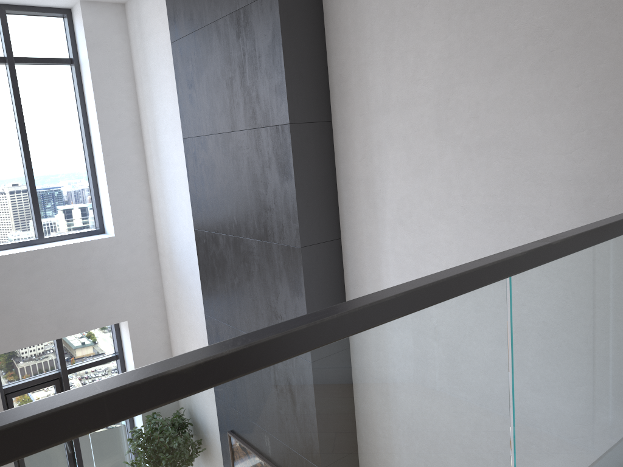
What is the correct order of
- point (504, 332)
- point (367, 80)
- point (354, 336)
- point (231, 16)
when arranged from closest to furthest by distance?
point (354, 336) → point (504, 332) → point (367, 80) → point (231, 16)

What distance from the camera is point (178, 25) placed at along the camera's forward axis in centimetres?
404

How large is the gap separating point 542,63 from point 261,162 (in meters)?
1.78

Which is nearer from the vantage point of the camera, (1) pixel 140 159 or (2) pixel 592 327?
(2) pixel 592 327

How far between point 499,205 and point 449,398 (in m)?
1.46

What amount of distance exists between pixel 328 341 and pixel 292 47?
2.48 meters

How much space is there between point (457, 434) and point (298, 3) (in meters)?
2.60

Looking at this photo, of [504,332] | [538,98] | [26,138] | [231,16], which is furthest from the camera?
[26,138]

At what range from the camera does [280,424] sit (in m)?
0.94

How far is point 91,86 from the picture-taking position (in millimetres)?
5548

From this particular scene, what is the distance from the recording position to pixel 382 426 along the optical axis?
110 centimetres

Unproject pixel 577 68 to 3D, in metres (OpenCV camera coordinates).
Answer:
(1.03, -0.64, 2.10)

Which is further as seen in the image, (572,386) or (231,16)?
(231,16)

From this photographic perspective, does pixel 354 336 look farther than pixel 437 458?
No

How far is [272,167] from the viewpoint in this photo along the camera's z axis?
3.34 meters

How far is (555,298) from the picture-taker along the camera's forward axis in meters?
1.47

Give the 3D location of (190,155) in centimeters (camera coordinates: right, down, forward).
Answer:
(-96, -62, 426)

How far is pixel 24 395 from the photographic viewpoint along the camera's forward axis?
580 centimetres

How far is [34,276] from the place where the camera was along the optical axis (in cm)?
535

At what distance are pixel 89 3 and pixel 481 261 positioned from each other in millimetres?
5483

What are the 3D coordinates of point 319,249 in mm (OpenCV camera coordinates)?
(47, 96, 3332)

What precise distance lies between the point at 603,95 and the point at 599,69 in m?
0.10

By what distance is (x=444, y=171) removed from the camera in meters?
2.69
